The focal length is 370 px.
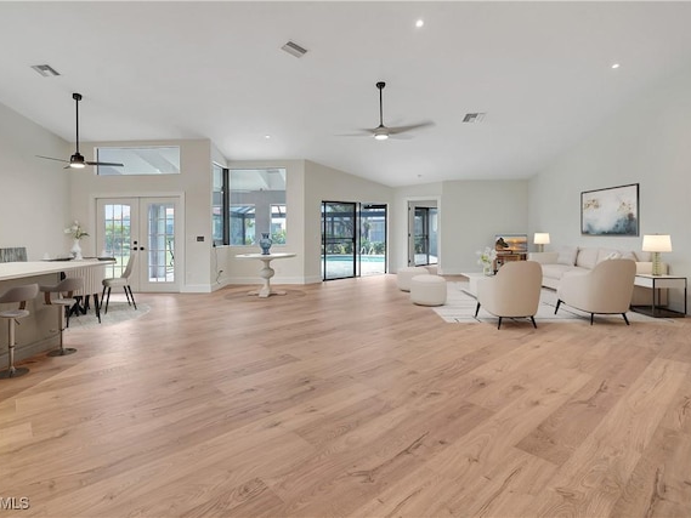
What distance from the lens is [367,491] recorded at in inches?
63.6

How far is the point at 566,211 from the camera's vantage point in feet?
26.8

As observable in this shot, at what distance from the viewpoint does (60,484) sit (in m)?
1.62

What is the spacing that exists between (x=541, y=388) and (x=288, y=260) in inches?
257

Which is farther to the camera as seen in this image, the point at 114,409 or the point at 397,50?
the point at 397,50

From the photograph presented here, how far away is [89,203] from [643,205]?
9.92 metres

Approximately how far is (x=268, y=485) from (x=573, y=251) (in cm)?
769

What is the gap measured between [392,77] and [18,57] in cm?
471

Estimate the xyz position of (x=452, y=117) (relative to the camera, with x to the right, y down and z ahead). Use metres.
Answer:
(1.79, -2.39, 6.25)

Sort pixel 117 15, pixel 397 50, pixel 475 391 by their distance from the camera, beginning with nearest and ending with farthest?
pixel 475 391, pixel 117 15, pixel 397 50

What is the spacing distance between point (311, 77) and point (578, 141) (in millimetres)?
5757

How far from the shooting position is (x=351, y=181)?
382 inches

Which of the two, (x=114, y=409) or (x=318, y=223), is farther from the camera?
(x=318, y=223)

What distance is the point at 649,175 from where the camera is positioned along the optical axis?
19.2ft

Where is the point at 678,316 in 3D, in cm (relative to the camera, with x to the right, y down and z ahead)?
(461, 79, 525)

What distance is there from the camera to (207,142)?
713cm

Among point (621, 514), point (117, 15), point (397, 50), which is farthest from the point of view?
point (397, 50)

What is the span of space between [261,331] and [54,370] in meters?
1.97

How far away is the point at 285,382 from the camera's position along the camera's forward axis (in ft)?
9.23

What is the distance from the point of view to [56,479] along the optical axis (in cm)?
166

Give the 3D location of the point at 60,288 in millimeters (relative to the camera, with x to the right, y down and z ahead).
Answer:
(-2794, 285, 3502)

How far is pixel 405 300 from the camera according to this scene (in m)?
6.42

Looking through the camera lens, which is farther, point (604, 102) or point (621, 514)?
point (604, 102)
